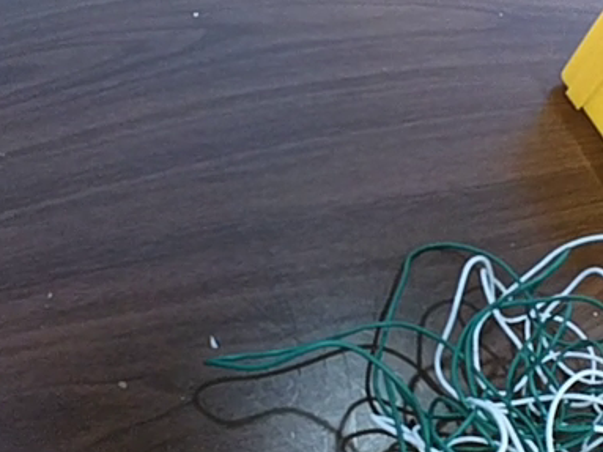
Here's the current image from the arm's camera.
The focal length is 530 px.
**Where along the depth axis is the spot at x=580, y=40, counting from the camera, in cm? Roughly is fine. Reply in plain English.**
The spot at x=580, y=40 lies at roughly 34 cm from the camera.

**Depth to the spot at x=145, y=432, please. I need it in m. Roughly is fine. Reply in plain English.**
The distance between the lens and the spot at x=145, y=432 is 0.18 m.

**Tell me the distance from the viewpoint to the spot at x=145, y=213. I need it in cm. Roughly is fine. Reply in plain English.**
The camera is separated from the spot at x=145, y=213 by 23 cm.

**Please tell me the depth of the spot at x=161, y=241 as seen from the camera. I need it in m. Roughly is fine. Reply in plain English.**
The range from the camera to the spot at x=161, y=241 is 0.22 m.

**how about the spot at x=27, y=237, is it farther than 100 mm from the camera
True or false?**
true

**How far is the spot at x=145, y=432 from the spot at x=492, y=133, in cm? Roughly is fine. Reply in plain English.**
The estimated distance from the spot at x=492, y=133 to the spot at x=145, y=432 is 22 cm.

